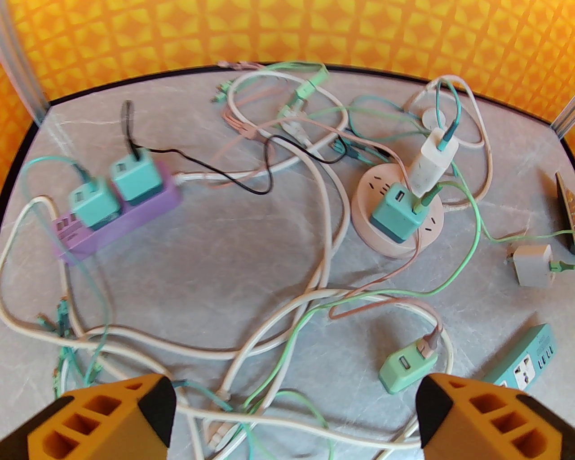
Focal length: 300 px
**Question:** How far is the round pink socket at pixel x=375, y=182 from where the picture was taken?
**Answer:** Approximately 298 mm

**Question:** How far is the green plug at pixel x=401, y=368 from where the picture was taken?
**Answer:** Approximately 202 mm

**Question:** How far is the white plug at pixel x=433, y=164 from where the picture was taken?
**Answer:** Approximately 248 mm

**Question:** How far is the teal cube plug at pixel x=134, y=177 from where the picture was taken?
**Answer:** Approximately 239 mm

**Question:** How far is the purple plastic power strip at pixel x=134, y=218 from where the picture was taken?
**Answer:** Approximately 277 mm

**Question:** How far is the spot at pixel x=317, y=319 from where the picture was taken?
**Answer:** Approximately 270 mm

